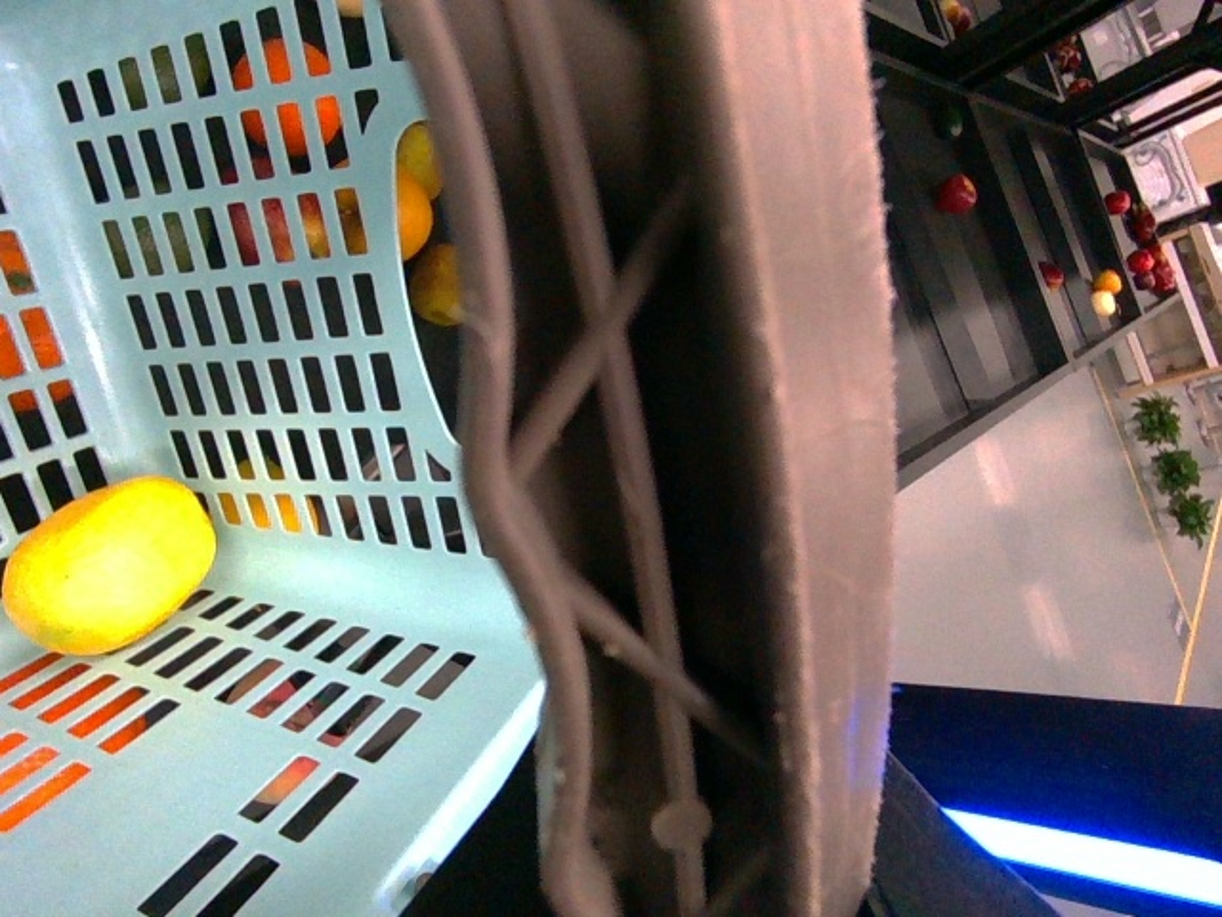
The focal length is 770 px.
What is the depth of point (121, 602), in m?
0.274
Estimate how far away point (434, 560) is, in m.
0.292
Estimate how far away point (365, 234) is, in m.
0.242
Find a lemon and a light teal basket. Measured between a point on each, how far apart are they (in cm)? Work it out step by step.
Lemon: pixel (125, 581), depth: about 27.5 cm
Light teal basket: pixel (354, 648), depth: about 27.3 cm
Difference in the image plane: about 8.7 cm
Depth difference = 27.5 - 27.3 = 0.2 cm
Distance = sqrt(difference in the image plane^2 + depth difference^2) = sqrt(8.7^2 + 0.2^2) = 8.7 cm
